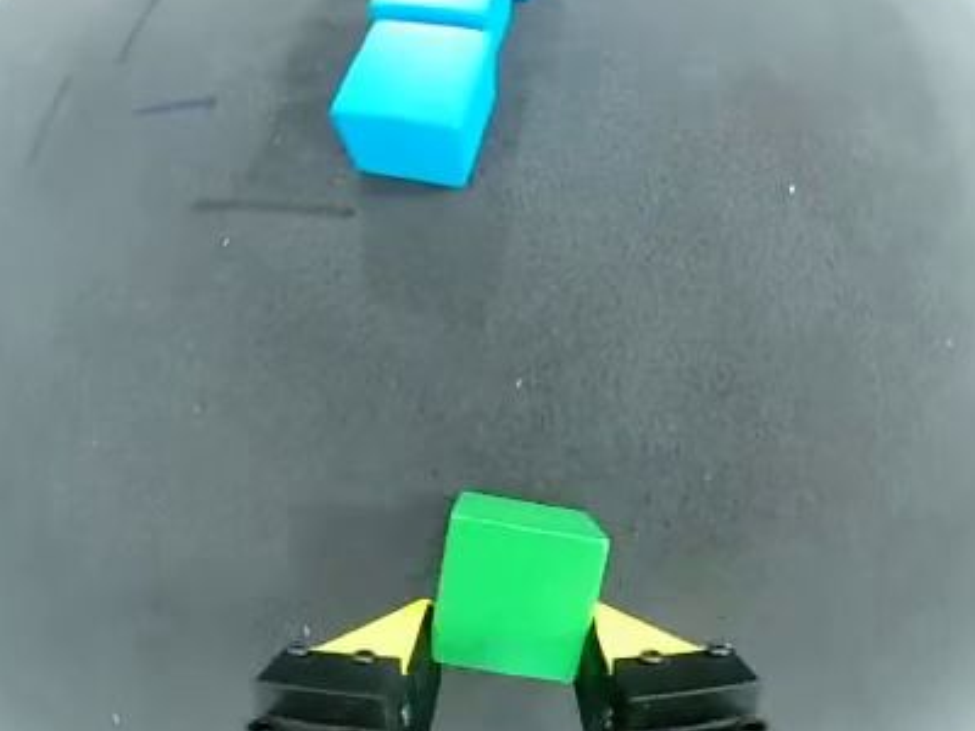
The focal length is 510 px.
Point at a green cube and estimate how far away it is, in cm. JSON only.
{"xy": [522, 588], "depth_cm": 9.2}
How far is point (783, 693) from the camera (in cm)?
12.5
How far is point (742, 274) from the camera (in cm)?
12.5
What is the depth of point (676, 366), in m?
0.12
